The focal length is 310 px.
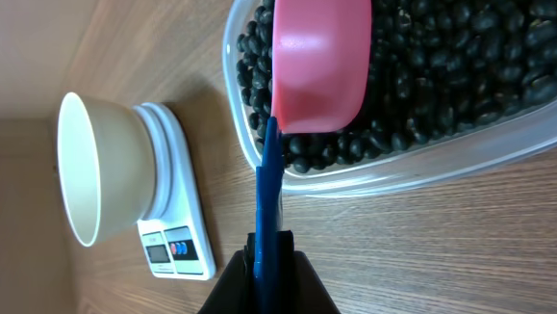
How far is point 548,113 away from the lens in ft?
0.288

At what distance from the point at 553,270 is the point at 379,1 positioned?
147 mm

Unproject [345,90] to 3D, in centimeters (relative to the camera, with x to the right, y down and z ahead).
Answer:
(2.6, -2.6, 12.2)

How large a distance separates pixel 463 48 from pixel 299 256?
113mm

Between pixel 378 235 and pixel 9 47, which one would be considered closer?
pixel 378 235

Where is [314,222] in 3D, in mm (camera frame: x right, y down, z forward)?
(27, 49, 239)

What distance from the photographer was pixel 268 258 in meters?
0.077

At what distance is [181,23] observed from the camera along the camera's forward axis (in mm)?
346

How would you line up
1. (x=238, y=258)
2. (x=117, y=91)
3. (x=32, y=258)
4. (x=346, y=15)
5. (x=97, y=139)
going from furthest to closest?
(x=32, y=258)
(x=117, y=91)
(x=97, y=139)
(x=346, y=15)
(x=238, y=258)

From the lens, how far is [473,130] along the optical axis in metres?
0.128

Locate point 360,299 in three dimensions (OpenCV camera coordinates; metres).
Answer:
(0.057, 0.098, 0.217)

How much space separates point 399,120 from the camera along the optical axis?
0.143 m

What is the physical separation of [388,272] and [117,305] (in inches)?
24.25

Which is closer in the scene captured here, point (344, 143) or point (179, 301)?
point (344, 143)

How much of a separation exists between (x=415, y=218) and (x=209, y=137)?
0.715ft

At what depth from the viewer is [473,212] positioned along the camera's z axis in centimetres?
16.3

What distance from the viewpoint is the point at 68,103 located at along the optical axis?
13.27 inches

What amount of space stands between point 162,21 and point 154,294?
15.42 inches

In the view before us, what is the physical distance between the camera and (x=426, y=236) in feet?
0.595

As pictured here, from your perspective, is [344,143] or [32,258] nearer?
[344,143]

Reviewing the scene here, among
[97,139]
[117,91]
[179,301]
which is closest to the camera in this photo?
[97,139]

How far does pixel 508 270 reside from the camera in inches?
6.12

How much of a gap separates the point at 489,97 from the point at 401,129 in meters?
0.035
